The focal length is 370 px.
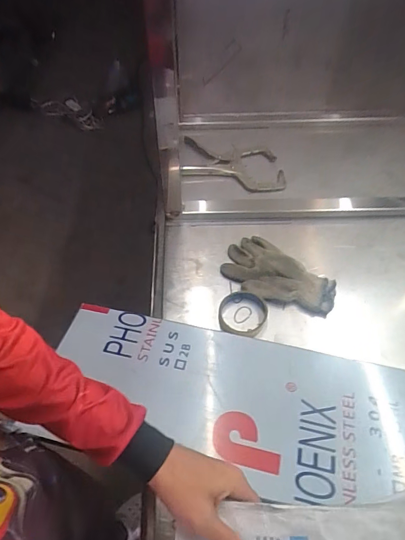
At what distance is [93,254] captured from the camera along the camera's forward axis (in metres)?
2.147

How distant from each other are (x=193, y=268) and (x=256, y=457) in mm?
340

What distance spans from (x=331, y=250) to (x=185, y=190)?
0.392 metres

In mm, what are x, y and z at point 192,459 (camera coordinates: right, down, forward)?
(-10, 189, 373)

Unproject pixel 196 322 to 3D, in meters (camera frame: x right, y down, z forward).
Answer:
(-0.009, 0.088, 0.627)

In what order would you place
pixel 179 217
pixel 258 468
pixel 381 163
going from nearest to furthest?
pixel 258 468, pixel 179 217, pixel 381 163

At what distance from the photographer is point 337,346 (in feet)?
2.008

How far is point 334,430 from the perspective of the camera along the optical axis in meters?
0.506

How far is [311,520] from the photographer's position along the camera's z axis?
0.353 metres

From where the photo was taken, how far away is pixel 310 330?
0.627 m

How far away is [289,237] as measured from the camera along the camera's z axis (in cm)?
75.1

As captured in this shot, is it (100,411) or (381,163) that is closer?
(100,411)

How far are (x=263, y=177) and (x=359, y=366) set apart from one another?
485 millimetres

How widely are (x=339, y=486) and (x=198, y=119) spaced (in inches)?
34.78

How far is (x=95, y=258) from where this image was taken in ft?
7.012

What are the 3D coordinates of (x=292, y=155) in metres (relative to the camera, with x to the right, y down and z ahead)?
(0.214, -0.273, 0.890)

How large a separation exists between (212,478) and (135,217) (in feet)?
5.770

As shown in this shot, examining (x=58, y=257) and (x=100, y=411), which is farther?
(x=58, y=257)

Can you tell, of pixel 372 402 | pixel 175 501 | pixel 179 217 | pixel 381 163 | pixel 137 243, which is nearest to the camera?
pixel 175 501

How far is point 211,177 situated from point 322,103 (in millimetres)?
374

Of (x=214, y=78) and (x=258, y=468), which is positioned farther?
(x=214, y=78)

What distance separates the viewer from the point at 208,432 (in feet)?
1.666

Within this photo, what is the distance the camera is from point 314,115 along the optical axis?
99.9cm
